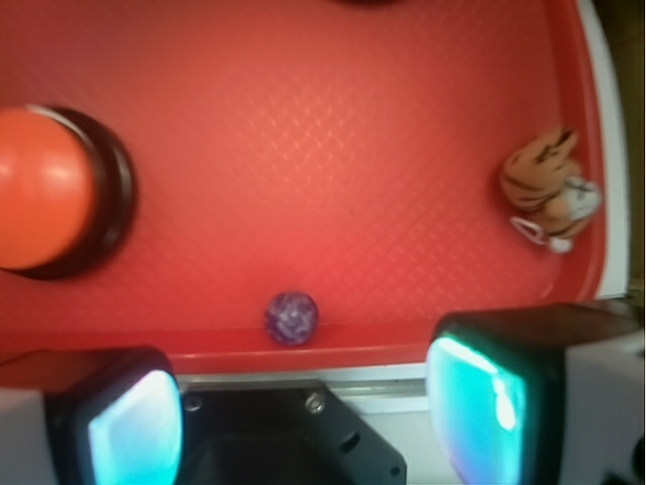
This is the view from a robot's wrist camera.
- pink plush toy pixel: Not in the image.
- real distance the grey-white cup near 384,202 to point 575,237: Grey-white cup not visible.
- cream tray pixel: Not visible.
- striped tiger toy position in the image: 550,190
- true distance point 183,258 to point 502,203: 18 cm.
